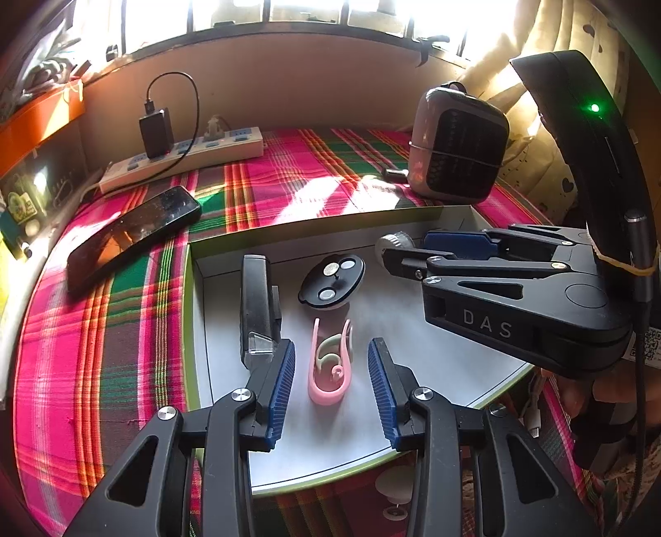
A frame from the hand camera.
Tell me how far into the scene the white tray at (231, 248) sits, measured from the camera. Roughly is fine. Answer: Approximately 161 mm
How far does the spot at (226, 378) lie from the point of view of this shot? Roughly is fine. Answer: Approximately 127 mm
Is it the spot at (133, 227) or the spot at (118, 216) that's closer to the camera? Answer: The spot at (133, 227)
